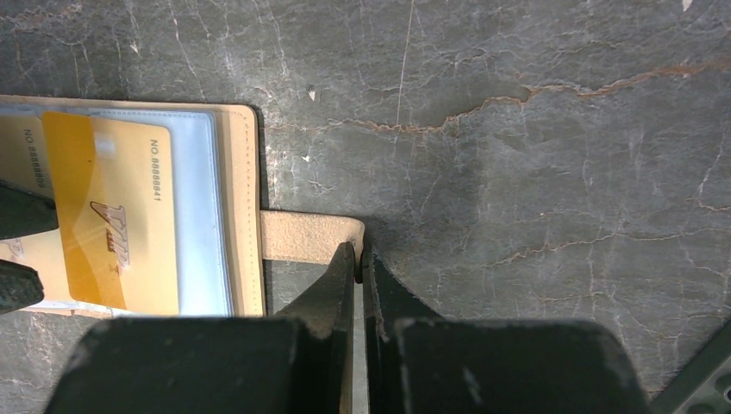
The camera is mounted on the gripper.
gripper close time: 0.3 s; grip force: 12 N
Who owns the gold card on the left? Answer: Can't tell from the photo
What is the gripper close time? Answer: 0.3 s
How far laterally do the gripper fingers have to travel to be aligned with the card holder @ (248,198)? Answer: Looks like 1.8 inches to the left.
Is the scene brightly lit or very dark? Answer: Brightly lit
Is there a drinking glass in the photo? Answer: No, there is no drinking glass in view.
